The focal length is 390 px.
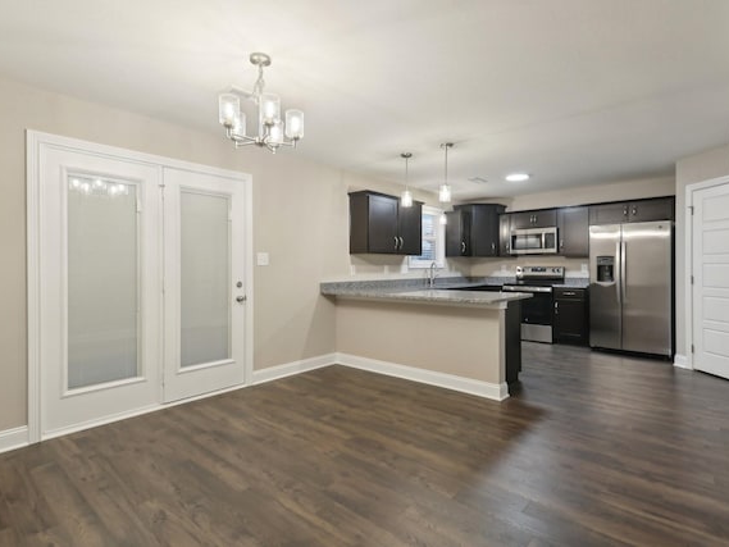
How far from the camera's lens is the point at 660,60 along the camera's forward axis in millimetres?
2333

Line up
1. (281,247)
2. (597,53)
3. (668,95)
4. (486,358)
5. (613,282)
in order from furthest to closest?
(613,282) → (281,247) → (486,358) → (668,95) → (597,53)

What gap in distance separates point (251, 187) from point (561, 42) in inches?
117

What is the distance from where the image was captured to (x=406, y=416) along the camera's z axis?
315 centimetres

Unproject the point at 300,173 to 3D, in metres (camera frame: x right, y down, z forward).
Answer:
(-0.73, -1.15, 4.55)

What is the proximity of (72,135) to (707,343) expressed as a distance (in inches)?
251

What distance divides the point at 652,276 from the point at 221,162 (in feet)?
17.5

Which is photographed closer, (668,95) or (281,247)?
(668,95)

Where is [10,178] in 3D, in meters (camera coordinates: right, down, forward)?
(-2.39, -0.64, 2.74)

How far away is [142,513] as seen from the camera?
1989mm

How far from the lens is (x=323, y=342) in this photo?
486cm

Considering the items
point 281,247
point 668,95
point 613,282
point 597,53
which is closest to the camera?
point 597,53

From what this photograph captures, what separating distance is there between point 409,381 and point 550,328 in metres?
3.04

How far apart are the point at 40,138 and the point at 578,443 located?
428 cm

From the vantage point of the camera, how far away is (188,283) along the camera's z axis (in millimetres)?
3648

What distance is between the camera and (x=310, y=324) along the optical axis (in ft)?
15.4

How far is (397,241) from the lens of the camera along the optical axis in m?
5.33

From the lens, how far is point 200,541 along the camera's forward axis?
5.82 ft

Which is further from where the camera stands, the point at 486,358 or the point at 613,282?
the point at 613,282

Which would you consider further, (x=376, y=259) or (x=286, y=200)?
(x=376, y=259)

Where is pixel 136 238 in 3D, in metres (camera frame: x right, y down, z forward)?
(-1.89, -0.29, 3.32)

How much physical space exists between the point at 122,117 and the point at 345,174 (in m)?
2.53

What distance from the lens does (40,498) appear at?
6.99ft
